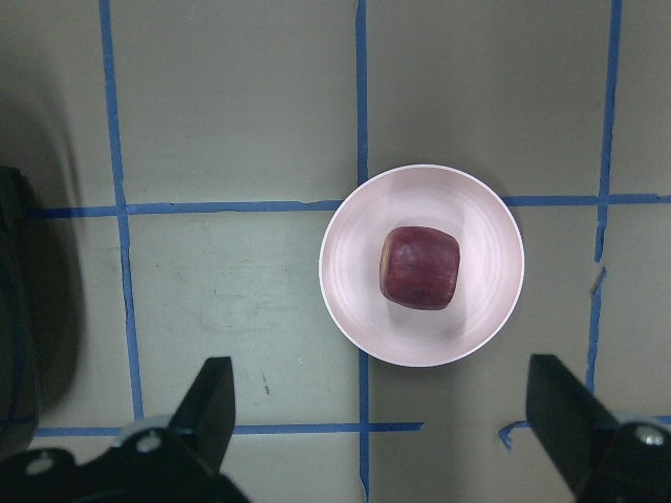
<question>what's the x/y/z offset of the apple from the fingertips in cm? camera axes: x right, y down, z forward</question>
<answer>(5.4, -3.2, 25.6)</answer>
